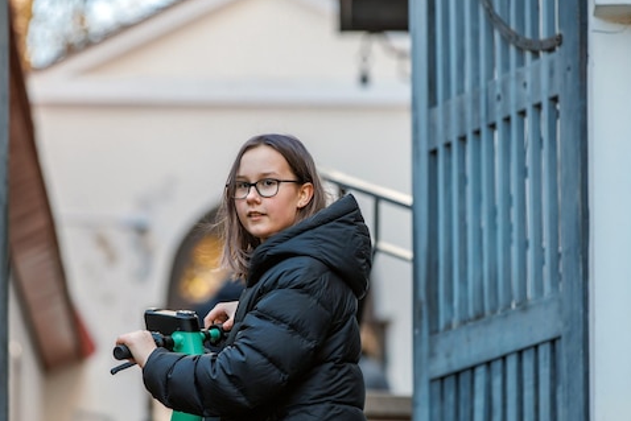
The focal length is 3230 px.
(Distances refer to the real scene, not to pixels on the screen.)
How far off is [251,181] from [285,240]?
31 centimetres

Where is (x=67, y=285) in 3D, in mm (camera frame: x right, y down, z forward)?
(-2214, 673, 28934)

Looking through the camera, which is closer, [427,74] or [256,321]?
[256,321]

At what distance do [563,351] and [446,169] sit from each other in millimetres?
1154

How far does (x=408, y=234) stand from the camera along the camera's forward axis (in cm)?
3457

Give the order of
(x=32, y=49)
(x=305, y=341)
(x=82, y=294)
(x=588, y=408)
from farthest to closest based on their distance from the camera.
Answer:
(x=32, y=49), (x=82, y=294), (x=588, y=408), (x=305, y=341)

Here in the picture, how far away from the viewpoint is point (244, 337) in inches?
291

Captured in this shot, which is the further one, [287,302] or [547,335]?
[547,335]

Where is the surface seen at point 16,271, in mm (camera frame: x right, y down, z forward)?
(-2508, 509, 27140)

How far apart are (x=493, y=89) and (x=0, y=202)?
1.79 metres

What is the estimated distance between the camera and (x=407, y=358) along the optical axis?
34897 millimetres

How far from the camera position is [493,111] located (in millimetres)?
10067

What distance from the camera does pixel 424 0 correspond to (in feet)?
34.8

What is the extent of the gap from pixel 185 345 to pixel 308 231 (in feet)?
1.31

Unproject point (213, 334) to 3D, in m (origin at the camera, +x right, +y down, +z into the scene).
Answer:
(-0.25, 0.30, 7.82)

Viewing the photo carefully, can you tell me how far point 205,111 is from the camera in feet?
118

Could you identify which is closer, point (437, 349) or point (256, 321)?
point (256, 321)

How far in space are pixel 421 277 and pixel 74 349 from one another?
2265 centimetres

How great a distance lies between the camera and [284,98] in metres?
35.7

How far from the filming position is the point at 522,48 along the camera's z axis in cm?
990

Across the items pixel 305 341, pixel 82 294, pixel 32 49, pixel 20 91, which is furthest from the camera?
pixel 32 49

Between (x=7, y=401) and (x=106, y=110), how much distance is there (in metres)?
25.4

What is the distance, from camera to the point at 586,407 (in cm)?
914
